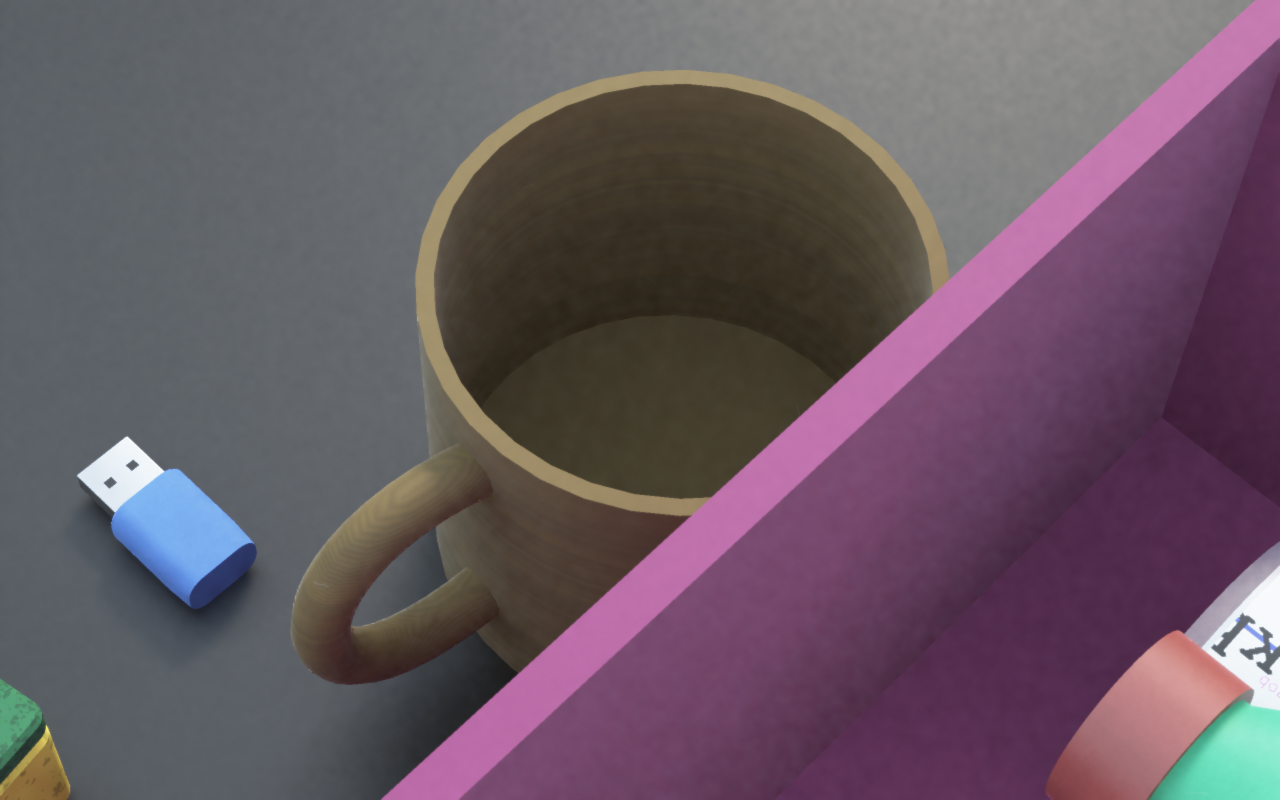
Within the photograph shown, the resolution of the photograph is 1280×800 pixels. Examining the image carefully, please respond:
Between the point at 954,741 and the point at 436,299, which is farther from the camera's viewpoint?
the point at 954,741

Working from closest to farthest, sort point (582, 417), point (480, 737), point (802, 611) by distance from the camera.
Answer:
point (480, 737), point (802, 611), point (582, 417)

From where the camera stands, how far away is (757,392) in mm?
531

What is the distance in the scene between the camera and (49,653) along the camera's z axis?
1.656 feet

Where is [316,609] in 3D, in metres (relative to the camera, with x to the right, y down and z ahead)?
(-0.052, 0.033, 0.449)

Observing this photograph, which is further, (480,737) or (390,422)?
(390,422)

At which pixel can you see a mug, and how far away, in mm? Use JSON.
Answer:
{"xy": [616, 348], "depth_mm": 536}

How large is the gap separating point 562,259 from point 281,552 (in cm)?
7.4

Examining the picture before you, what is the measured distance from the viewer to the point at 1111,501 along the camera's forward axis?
0.52 meters

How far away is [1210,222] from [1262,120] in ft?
0.07

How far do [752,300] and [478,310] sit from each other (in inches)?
2.27

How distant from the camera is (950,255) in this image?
55.4cm

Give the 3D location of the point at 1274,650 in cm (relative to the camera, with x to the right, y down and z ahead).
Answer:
(9.5, 3.8, 42.4)

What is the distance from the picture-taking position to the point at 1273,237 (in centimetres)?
47.0

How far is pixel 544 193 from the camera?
0.49 meters

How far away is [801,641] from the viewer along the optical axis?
17.28 inches

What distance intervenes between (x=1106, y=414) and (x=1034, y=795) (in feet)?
0.22

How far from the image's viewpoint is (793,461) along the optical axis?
1.277 ft
